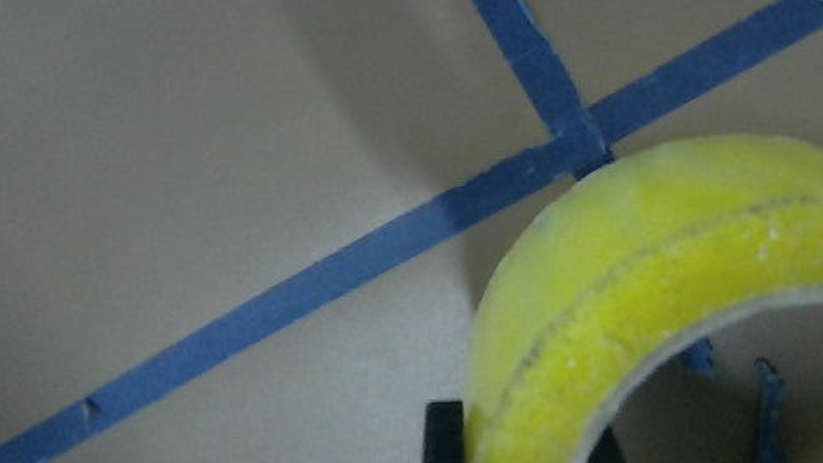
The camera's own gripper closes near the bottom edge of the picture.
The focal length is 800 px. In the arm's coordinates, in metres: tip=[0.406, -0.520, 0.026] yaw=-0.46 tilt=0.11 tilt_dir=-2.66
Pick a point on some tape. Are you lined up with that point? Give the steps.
Tape: at (694, 235)
Spot straight below the gripper: (513, 453)
Offset right in the image ~ 0.027 m
Offset up in the image ~ 0.054 m
Image right, in the arm's axes = (cos(yaw), sin(yaw)) = (cos(-0.46), sin(-0.46)) = (0.896, -0.444)
Image up, in the arm's axes = (-sin(yaw), cos(yaw)) = (0.444, 0.896)
Move = offset right * image right + offset up * image up = 0.027 * (0.896, -0.444) + 0.054 * (0.444, 0.896) = (0.048, 0.036) m
New position = tip + move = (0.406, -0.520) + (0.048, 0.036) = (0.454, -0.484) m
Length of the move = sqrt(0.048**2 + 0.036**2) = 0.060 m
Lined up (within 0.02 m)? 0.060 >= 0.02, so no
